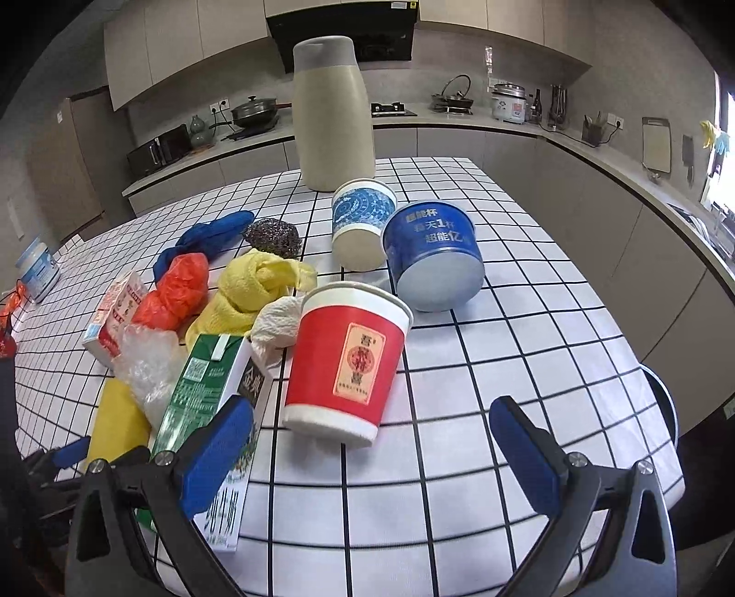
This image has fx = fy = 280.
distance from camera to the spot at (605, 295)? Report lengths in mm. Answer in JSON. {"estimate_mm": 1114}
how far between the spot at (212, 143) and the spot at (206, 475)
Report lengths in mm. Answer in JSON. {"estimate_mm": 2285}
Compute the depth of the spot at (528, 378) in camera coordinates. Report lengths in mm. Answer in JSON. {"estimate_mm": 176}
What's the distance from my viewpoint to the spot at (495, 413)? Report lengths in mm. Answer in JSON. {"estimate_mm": 102}
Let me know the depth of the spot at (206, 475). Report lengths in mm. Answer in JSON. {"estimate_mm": 67}
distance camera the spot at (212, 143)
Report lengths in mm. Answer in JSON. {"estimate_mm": 1566}
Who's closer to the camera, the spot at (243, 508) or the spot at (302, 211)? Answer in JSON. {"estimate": "spot at (243, 508)"}
